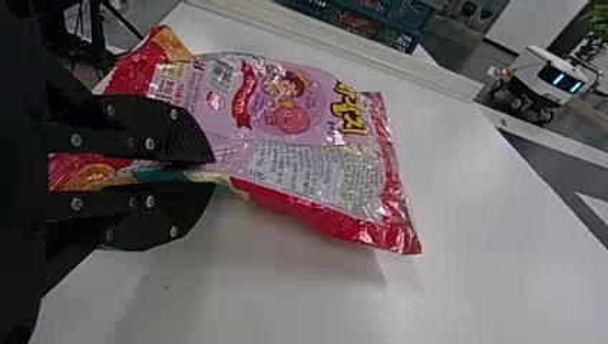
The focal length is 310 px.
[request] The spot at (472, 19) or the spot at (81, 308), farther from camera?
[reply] spot at (472, 19)
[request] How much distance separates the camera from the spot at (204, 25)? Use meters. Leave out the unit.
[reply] 0.452
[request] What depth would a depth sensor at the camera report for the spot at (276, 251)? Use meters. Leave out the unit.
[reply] 0.205
